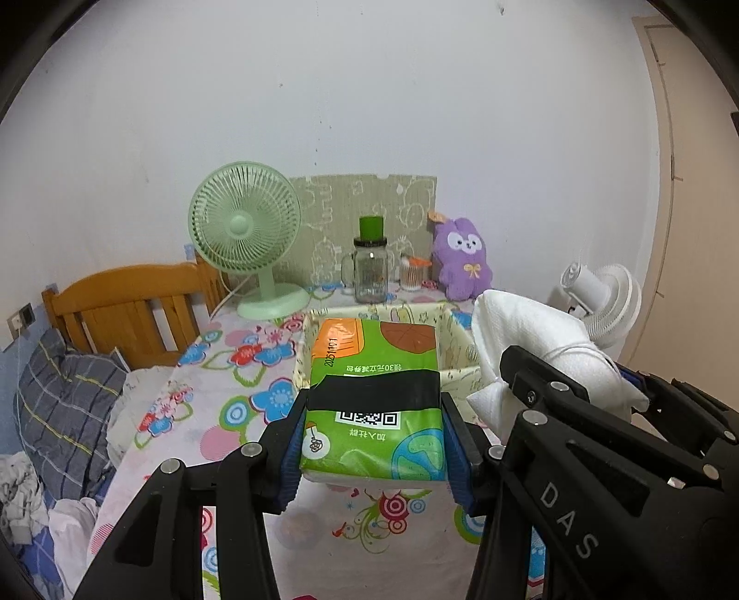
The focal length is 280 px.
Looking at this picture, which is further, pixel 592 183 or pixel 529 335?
pixel 592 183

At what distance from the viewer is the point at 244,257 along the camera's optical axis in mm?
465

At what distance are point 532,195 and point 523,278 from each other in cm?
26.1

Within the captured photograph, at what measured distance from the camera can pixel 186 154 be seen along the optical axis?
516 millimetres

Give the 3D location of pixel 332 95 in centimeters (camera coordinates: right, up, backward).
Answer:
(-9.6, 54.0, -51.1)

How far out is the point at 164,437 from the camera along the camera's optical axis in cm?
27.6

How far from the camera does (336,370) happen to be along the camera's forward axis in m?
0.113

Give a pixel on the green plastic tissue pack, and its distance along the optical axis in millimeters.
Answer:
(373,402), 102 millimeters

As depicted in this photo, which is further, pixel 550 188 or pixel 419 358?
pixel 550 188

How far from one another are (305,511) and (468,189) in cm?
75.5

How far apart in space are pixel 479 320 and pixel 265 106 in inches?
27.65

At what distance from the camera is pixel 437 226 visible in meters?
0.670

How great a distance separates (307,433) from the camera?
0.298ft

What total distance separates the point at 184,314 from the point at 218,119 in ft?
1.774

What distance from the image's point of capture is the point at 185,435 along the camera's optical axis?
287 mm

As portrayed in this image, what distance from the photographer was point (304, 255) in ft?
2.289

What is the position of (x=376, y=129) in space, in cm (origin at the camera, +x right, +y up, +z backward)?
(0.9, 46.3, -56.6)

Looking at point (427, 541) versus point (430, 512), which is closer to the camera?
point (427, 541)
